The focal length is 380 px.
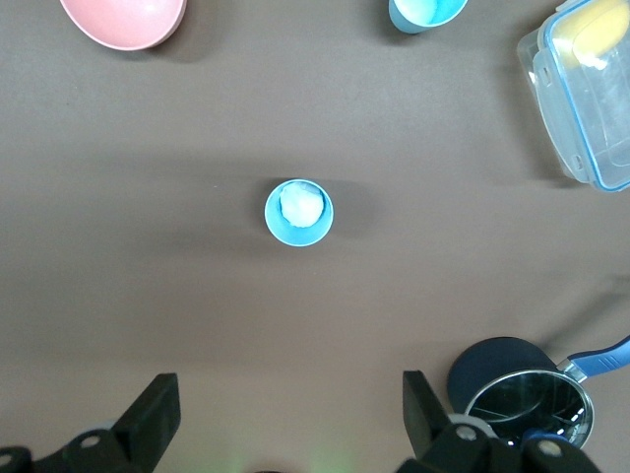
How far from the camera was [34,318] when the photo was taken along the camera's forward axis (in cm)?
56.5

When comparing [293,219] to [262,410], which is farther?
[262,410]

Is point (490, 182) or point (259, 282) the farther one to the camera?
point (259, 282)

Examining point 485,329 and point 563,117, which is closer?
point 563,117

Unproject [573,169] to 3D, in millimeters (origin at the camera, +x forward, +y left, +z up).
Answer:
(433, -294, 78)

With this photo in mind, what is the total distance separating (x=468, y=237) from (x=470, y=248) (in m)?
0.02

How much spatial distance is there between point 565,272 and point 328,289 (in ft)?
1.08

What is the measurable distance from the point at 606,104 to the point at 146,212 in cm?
56.4

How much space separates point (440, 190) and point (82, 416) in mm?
662

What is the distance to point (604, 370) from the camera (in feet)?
1.56

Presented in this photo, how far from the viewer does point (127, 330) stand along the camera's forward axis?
56.8 cm

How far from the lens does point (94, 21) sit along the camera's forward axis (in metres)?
0.42

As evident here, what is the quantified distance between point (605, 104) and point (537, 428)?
1.456ft

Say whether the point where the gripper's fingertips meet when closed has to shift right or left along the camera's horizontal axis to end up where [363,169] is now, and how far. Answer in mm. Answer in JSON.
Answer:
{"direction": "right", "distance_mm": 70}

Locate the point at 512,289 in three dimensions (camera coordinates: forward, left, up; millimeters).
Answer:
(532, -274, -72)

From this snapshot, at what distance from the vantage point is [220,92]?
462 mm

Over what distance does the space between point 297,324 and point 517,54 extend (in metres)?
0.45

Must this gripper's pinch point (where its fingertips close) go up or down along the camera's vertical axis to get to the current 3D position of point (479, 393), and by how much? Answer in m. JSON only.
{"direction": "down", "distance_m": 0.142}

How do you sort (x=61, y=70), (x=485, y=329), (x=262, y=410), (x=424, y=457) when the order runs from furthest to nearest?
1. (x=262, y=410)
2. (x=485, y=329)
3. (x=61, y=70)
4. (x=424, y=457)

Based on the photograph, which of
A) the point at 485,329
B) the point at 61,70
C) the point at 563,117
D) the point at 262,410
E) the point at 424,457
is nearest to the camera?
the point at 424,457

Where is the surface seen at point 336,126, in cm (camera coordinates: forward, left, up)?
(47.2, -2.3, 13.8)

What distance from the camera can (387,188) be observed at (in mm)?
494

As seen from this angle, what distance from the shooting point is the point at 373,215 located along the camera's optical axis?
505 mm

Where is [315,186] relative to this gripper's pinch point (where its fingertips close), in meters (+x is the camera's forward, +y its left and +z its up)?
(0.325, -0.008, 0.125)

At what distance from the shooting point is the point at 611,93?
40.7 cm

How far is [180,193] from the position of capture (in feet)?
1.65

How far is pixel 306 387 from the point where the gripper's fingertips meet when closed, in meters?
0.46
